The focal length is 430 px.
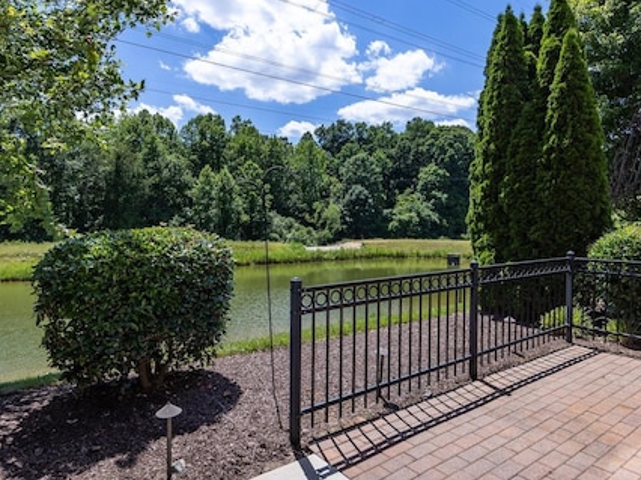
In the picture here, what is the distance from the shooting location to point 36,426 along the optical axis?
3.24 metres

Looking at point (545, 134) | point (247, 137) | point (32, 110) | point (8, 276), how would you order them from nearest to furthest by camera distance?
1. point (32, 110)
2. point (545, 134)
3. point (8, 276)
4. point (247, 137)

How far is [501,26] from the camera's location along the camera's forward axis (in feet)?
23.9

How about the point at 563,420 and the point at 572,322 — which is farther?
the point at 572,322

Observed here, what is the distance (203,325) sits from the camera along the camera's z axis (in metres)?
3.73

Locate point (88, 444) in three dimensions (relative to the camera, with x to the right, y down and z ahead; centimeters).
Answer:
(-154, 135, 295)

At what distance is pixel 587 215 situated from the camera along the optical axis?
6.51m

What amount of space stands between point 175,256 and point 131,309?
1.69 ft

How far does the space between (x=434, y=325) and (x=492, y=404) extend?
10.7 ft

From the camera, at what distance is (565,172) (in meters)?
6.51

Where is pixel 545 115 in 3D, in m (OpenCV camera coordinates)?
(3.64, -2.03, 6.89)

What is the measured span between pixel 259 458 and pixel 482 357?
9.44 ft

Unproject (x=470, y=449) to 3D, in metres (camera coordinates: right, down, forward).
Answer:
(0.98, 1.36, 2.88)

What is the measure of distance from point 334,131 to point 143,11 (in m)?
64.5

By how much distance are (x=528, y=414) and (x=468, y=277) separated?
126 centimetres

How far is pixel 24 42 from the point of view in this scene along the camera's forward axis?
3.33m

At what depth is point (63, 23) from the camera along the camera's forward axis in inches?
144

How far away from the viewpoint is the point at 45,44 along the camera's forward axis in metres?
3.57

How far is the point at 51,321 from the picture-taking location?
3390 millimetres

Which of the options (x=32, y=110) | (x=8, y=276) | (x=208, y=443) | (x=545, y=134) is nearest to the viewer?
(x=208, y=443)

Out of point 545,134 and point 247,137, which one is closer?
point 545,134

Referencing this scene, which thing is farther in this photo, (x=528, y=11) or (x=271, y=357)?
(x=528, y=11)

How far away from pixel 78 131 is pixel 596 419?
17.6 ft
